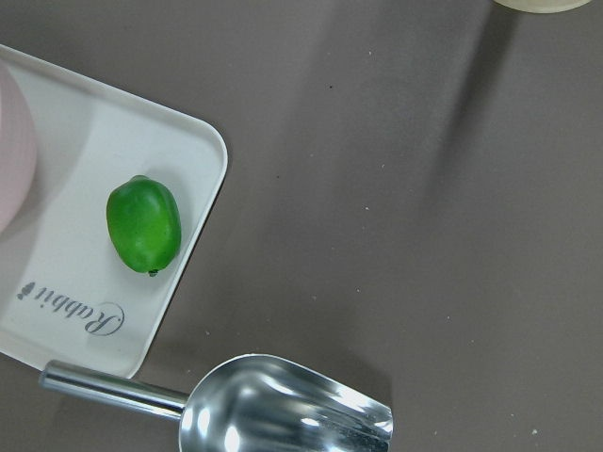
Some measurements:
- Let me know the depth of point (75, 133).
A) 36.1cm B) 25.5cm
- A)
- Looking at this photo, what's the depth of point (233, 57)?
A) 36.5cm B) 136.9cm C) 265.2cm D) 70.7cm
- A)
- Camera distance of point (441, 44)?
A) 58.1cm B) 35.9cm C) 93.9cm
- B)
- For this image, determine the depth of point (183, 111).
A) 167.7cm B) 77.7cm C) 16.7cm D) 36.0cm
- D)
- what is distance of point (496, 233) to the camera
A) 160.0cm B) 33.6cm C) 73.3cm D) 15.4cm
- B)
